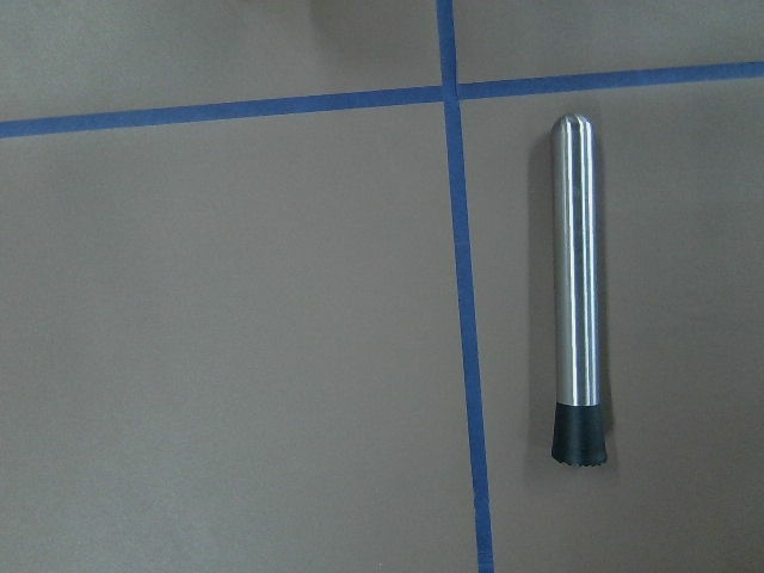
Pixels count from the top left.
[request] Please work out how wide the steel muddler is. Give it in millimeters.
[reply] 26 mm
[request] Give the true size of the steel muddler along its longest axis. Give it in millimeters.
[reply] 209 mm
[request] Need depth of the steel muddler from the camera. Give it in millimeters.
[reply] 335 mm
